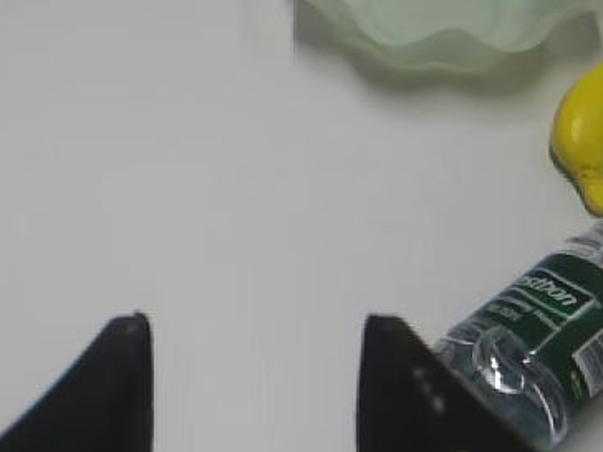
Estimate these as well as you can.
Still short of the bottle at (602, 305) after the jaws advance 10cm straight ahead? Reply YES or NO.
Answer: YES.
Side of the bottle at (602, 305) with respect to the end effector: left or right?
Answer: Right.
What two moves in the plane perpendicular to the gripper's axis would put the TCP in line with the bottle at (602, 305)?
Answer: Right 14.6cm, then down 10.3cm.
